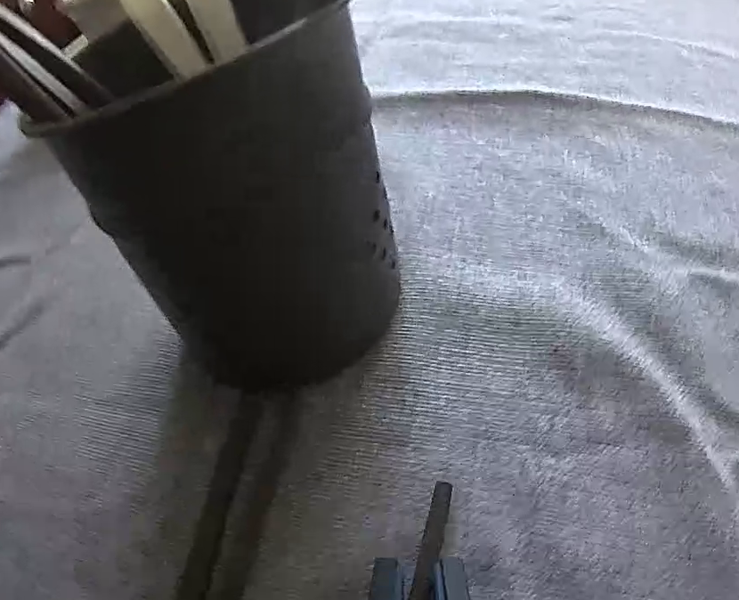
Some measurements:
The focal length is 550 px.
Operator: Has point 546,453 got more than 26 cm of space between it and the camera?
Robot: No.
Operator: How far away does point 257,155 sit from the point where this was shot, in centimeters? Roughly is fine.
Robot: About 10 cm.
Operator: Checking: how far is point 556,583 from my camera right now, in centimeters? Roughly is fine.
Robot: About 11 cm.
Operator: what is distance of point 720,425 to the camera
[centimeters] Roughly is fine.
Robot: About 13 cm.
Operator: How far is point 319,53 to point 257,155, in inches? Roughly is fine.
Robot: About 1 in.
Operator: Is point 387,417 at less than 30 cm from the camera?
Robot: Yes.
